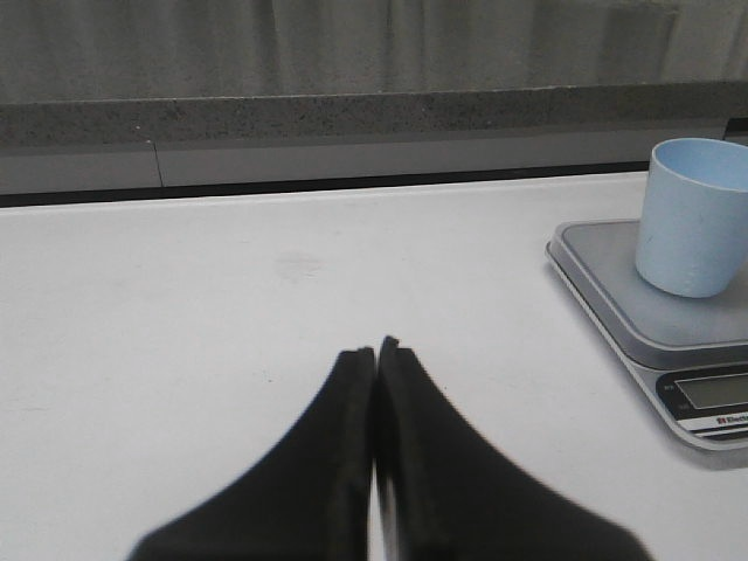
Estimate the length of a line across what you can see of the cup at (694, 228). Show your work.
Physical span ≈ 10.3 cm
Edge pixels: (685, 296), (708, 139)
Span in the image = √((708 − 685)² + (296 − 139)²) = 159 px
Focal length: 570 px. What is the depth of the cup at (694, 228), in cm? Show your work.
Distance from the camera = focal length × physical span ÷ span in the image = 570 × 10.3 ÷ 159 = 36.9 cm
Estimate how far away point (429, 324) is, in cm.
40.0
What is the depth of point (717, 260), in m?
0.35
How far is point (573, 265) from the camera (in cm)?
40.4
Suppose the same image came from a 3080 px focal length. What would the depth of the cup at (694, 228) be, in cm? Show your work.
Distance from the camera = focal length × physical span ÷ span in the image = 3080 × 10.3 ÷ 159 = 199.5 cm
